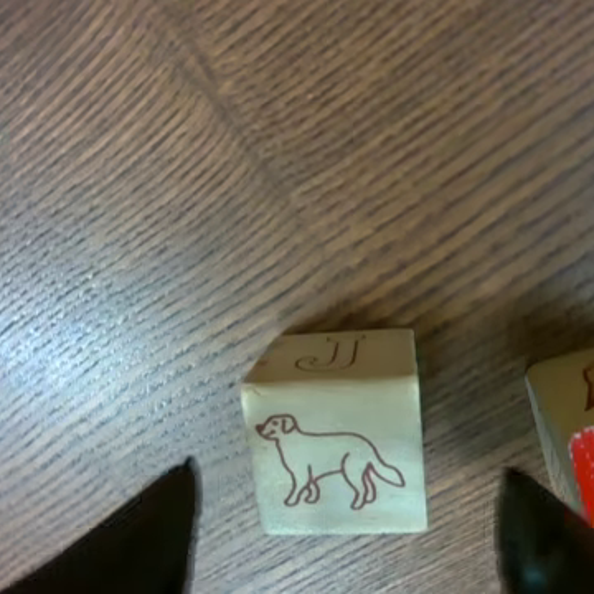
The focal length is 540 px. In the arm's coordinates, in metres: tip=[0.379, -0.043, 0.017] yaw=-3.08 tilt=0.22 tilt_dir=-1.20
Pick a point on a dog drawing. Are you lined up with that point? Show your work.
Dog drawing: pixel (317, 454)
Going straight down, the gripper lands at: (346, 492)
Offset right in the picture ≈ -0.004 m
Offset up in the picture ≈ 0.009 m
Picture right, in the arm's axes = (cos(yaw), sin(yaw)) = (cos(-3.08), sin(-3.08)) = (-0.998, -0.062)
Picture up, in the arm's axes = (-sin(yaw), cos(yaw)) = (0.062, -0.998)
Move = offset right × picture right + offset up × picture up = -0.004 × (-0.998, -0.062) + 0.009 × (0.062, -0.998) = (0.005, -0.009) m
Target = tip + move = (0.379, -0.043) + (0.005, -0.009) = (0.384, -0.052) m
Length of the move = √(0.005² + (-0.009)²) = 0.010 m
Lined up (within 0.02 m)? 0.010 < 0.02, so yes
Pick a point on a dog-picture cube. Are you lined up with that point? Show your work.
Dog-picture cube: pixel (329, 390)
Going straight down, the gripper lands at: (346, 492)
Offset right in the picture ≈ -0.003 m
Offset up in the picture ≈ 0.020 m
Picture right, in the arm's axes = (cos(yaw), sin(yaw)) = (cos(-3.08), sin(-3.08)) = (-0.998, -0.062)
Picture up, in the arm's axes = (-sin(yaw), cos(yaw)) = (0.062, -0.998)
Move = offset right × picture right + offset up × picture up = -0.003 × (-0.998, -0.062) + 0.020 × (0.062, -0.998) = (0.004, -0.020) m
Target = tip + move = (0.379, -0.043) + (0.004, -0.020) = (0.383, -0.063) m
Length of the move = √(0.004² + (-0.020)²) = 0.02040 m
Lined up (within 0.02 m)? 0.02040 ≥ 0.02, so no
